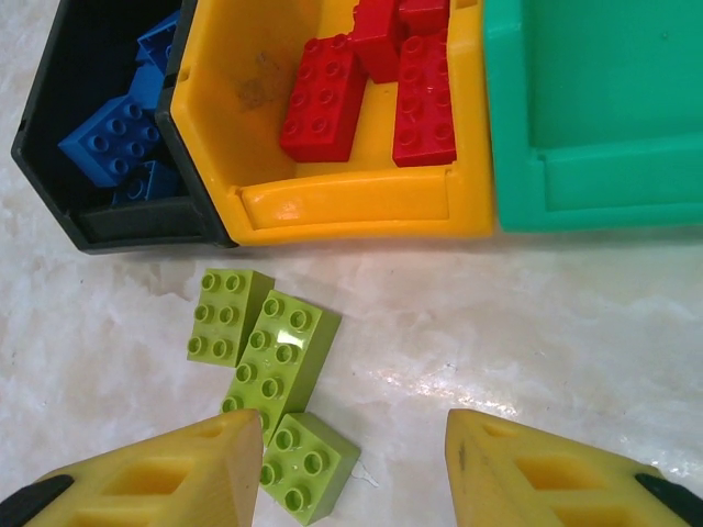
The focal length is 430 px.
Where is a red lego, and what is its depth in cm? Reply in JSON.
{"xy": [319, 132], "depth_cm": 20.8}
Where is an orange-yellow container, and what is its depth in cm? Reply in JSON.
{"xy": [243, 55], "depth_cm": 19.9}
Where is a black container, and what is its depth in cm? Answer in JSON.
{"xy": [86, 66], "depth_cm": 25.5}
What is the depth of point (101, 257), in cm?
29.9
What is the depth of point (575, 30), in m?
0.190
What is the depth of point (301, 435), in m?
0.177
